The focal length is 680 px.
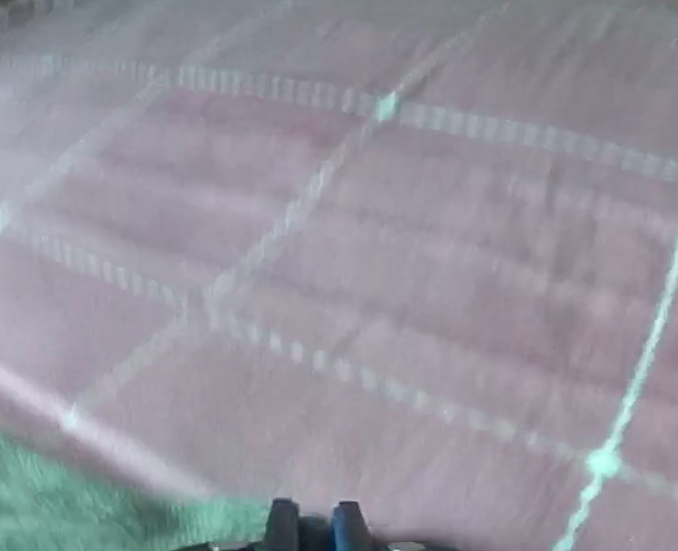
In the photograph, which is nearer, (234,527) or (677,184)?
(234,527)

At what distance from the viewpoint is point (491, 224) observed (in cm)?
26.2

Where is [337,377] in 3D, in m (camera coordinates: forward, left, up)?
(0.213, 0.000, -0.032)

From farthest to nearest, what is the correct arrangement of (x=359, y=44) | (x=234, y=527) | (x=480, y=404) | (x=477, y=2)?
(x=477, y=2) > (x=359, y=44) > (x=480, y=404) > (x=234, y=527)

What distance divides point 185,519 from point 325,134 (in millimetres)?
218

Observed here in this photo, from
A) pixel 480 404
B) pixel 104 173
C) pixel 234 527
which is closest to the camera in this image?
pixel 234 527

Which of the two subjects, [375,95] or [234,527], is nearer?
[234,527]

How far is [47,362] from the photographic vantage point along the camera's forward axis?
231mm

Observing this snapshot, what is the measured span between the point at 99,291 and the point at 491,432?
163 mm

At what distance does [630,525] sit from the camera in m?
0.160

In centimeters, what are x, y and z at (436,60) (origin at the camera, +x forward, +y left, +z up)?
(38.1, -5.7, 12.6)

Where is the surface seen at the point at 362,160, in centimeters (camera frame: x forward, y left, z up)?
(30.6, -1.1, 5.2)

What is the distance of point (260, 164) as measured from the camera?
31.6 cm

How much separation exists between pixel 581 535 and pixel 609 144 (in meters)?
0.196

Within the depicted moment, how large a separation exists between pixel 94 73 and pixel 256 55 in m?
0.122

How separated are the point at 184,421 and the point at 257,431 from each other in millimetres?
25

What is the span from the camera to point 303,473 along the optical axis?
0.185 m

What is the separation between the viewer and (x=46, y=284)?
0.270m

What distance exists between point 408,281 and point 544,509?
0.329 ft

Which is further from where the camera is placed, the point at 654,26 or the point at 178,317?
the point at 654,26

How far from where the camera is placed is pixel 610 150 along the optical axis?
290 mm

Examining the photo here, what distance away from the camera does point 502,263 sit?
245 millimetres

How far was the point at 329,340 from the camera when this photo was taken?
22.7cm
